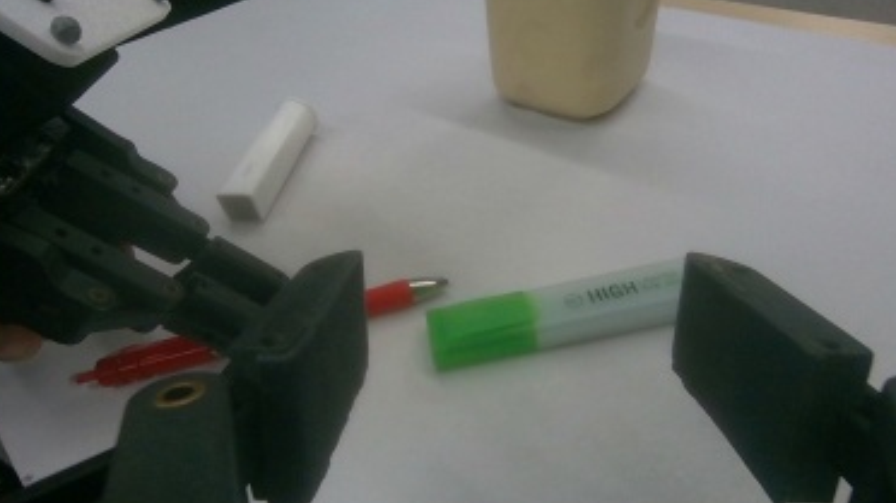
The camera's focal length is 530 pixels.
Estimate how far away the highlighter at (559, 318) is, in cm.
20.3
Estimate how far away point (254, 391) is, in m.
0.067
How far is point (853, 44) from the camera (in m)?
0.367
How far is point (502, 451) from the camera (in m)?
0.173
